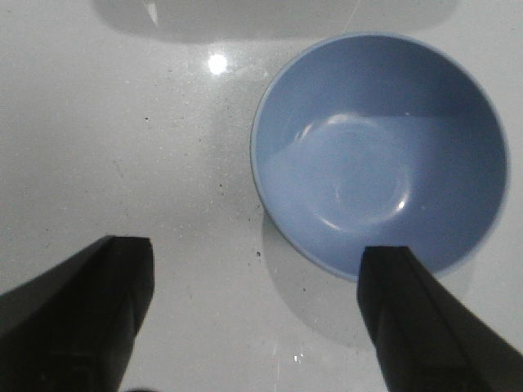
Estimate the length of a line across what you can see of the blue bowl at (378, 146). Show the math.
Actual size: about 13.4 cm
Opposite edges: (251, 165), (503, 143)
Size in the image = sqrt((503 - 251)^2 + (165 - 143)^2) = 253 px
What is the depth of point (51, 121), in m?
0.27
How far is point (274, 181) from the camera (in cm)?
24.8
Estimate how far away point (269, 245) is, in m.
0.26
